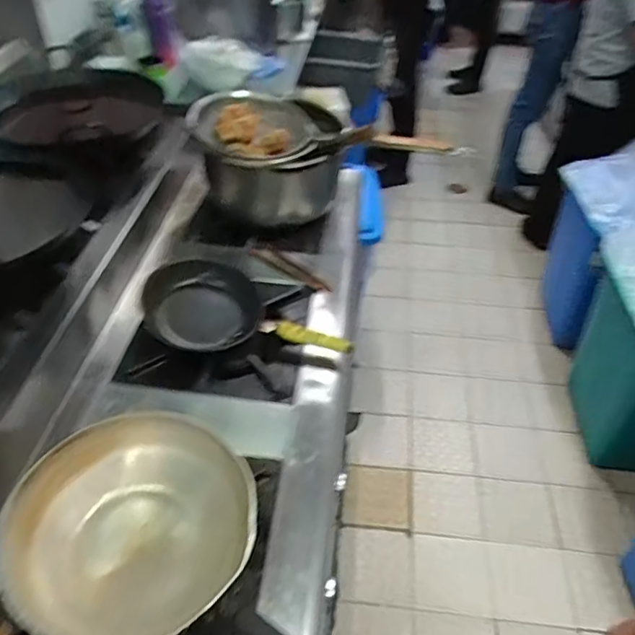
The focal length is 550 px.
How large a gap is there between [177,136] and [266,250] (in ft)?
1.12

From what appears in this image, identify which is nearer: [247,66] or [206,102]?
[206,102]

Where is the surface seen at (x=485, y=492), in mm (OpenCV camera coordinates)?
(511, 533, 1686)

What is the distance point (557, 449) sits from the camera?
1787mm

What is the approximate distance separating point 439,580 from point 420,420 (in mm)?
539

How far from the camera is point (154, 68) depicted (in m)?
1.68

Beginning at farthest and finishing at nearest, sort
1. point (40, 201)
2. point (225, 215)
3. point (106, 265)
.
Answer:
point (225, 215) → point (40, 201) → point (106, 265)

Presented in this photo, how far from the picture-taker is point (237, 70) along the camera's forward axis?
173.0 centimetres

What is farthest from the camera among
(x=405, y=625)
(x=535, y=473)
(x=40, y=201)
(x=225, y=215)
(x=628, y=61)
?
(x=628, y=61)

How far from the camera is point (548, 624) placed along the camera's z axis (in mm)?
1400

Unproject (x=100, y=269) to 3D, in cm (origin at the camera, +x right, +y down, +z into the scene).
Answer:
(-39.8, -8.8, 101.5)

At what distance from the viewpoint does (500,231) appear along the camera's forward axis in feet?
9.17

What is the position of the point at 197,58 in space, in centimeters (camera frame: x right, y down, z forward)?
(-35.3, -76.1, 162.7)

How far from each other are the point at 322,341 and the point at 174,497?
0.36m

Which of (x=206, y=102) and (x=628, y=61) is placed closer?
(x=206, y=102)

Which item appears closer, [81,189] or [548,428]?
[81,189]

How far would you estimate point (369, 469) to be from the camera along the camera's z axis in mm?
1751

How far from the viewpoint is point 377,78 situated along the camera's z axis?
2421mm

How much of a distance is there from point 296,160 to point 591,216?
3.808 feet

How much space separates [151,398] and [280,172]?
1.754 ft

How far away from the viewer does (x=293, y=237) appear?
4.184 feet

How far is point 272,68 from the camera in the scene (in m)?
1.84

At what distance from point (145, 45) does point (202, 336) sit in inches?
42.63
